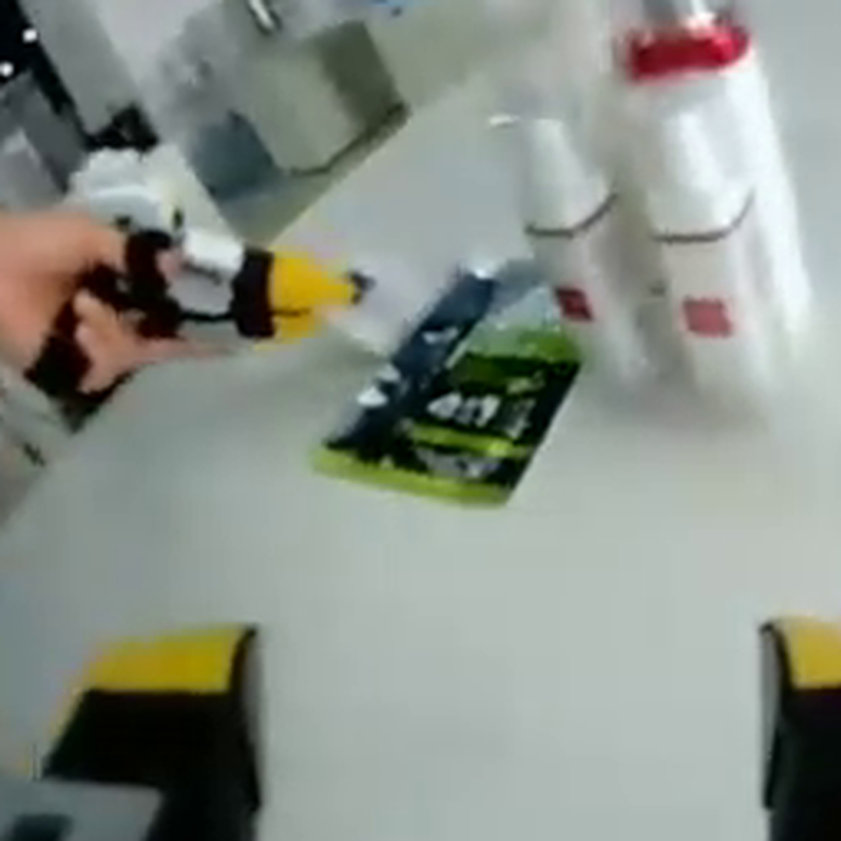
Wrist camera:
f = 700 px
The width across the smaller white bottle at (584, 240) works out to 0.03 metres.
